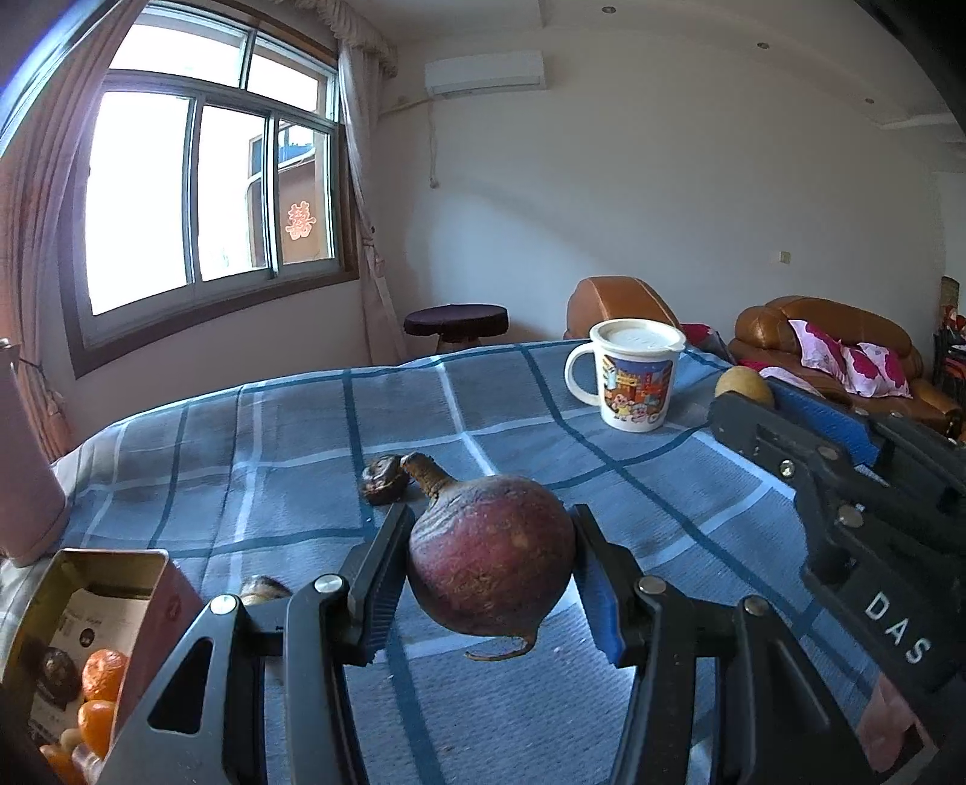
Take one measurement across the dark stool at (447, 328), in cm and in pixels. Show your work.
True span ≈ 55.7 cm
Edges: (410, 335), (507, 318)
Span in pixels = sqrt((507 - 410)^2 + (335 - 318)^2) = 98 px
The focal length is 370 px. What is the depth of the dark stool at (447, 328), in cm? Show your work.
Depth = focal length * true span / span in pixels = 370 * 55.7 / 98 = 210.3 cm
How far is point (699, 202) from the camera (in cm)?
185.9
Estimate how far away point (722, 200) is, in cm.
180.5
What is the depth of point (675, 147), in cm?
172.6
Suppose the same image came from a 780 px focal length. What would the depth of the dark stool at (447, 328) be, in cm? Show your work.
Depth = focal length * true span / span in pixels = 780 * 55.7 / 98 = 443.3 cm
